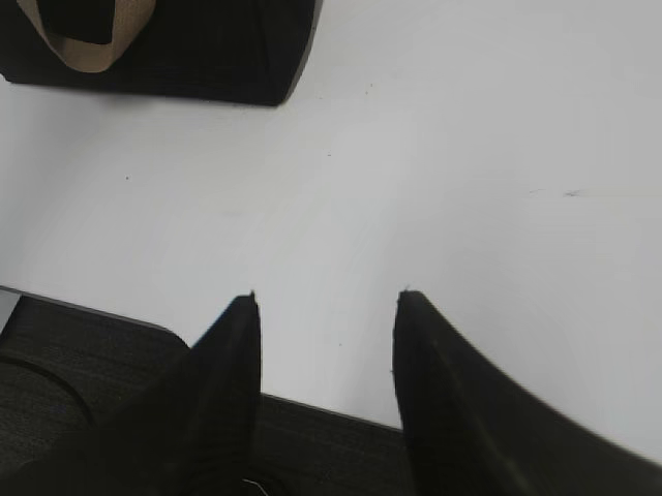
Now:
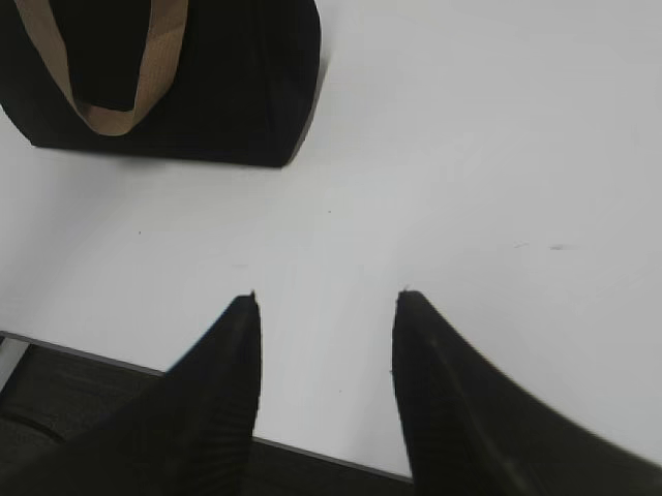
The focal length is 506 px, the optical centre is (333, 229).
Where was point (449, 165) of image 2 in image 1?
[458, 104]
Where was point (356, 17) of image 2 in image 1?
out of view
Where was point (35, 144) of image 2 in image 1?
[11, 80]
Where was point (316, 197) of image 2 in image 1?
[314, 140]
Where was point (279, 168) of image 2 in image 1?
[275, 107]
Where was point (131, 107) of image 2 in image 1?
[109, 40]
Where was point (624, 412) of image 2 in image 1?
[630, 367]
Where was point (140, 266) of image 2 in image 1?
[129, 214]
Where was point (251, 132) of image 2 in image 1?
[243, 68]
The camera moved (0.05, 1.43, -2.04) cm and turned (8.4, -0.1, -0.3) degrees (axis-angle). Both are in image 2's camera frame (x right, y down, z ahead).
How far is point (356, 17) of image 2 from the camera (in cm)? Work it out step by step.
In image 1: out of view, so can't triangulate
Estimated depth: about 51.6 cm
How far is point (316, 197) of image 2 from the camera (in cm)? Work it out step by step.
In image 1: (314, 140)
Lens distortion: small
Corrected for the turn = (314, 140) rotated by (-8.4, 0.1, 0.3) degrees = (315, 215)
Parallax in y = 215 - 197 = 18 px
Pixels from centre = 215 - 229 = -14 px
Depth = (focal length * move down - pixels from centre * move ahead) / parallax = (506 * 1.43 - (-14) * (-2.04)) / 18 = (723.58 - 28.56) / 18 = 695.02 / 18 = 38.6 cm
